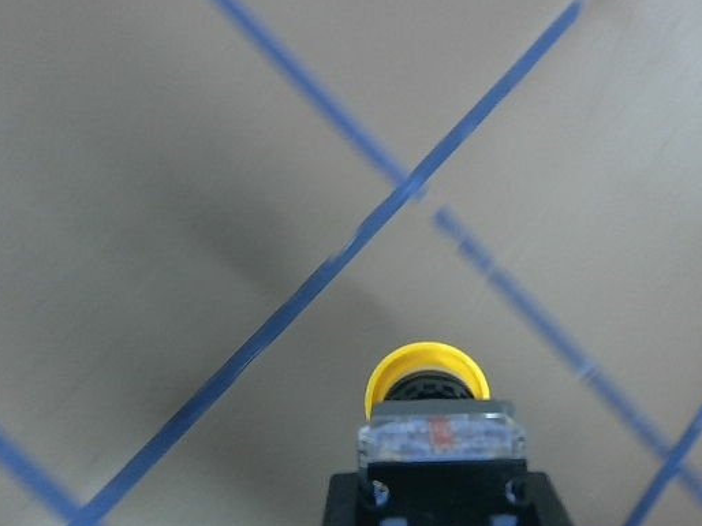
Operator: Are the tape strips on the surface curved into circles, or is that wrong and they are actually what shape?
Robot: Straight
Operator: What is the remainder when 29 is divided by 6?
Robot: The remainder is five
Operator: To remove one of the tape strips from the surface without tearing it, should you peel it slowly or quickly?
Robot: Slowly
Operator: Need depth of pixel (211, 176) from the camera. In cm, please.
Robot: around 35 centimetres
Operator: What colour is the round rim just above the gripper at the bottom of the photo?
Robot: Bright yellow
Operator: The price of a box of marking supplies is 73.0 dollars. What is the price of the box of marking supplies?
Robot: The box of marking supplies costs 73.0 dollars.
